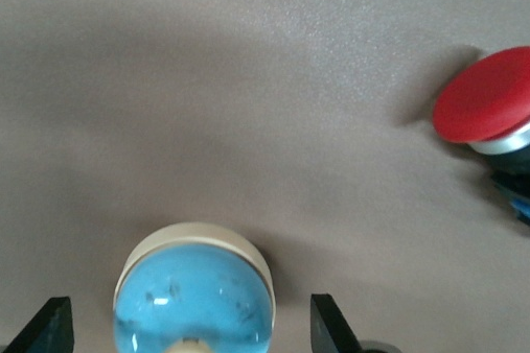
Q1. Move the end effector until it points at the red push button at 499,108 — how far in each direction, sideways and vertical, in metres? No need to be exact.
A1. right 0.10 m, then up 0.08 m

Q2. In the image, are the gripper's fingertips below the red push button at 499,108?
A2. yes

